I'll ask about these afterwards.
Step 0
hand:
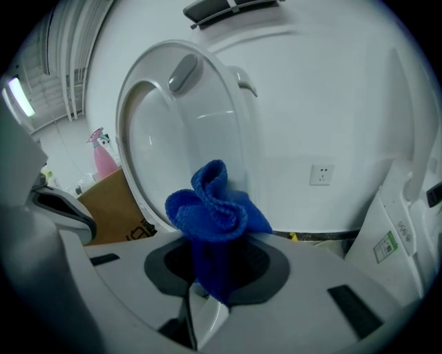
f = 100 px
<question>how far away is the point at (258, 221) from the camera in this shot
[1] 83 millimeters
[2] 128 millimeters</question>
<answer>[1] 83 millimeters</answer>
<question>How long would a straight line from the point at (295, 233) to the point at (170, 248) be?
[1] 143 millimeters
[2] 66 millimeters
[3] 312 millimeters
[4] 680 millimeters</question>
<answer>[4] 680 millimeters</answer>
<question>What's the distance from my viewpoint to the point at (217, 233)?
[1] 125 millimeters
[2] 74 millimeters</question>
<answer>[2] 74 millimeters</answer>
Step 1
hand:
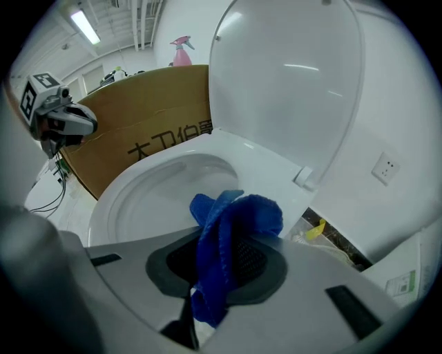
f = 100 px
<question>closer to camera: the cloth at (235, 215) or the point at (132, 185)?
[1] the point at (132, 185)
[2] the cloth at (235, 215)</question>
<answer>[2] the cloth at (235, 215)</answer>
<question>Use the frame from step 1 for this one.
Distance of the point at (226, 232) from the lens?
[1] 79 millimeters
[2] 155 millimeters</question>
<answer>[1] 79 millimeters</answer>
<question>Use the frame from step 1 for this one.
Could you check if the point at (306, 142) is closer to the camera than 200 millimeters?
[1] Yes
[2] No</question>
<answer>[1] Yes</answer>
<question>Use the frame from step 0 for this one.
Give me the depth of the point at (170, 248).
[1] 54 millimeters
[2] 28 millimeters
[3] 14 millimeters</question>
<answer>[1] 54 millimeters</answer>
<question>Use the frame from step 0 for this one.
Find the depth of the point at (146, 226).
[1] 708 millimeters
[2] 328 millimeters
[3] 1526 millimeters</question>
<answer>[2] 328 millimeters</answer>
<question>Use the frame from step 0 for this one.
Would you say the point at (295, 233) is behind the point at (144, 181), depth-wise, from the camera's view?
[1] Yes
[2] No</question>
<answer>[1] Yes</answer>
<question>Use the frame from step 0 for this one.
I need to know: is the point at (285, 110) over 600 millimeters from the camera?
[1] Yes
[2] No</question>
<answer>[2] No</answer>
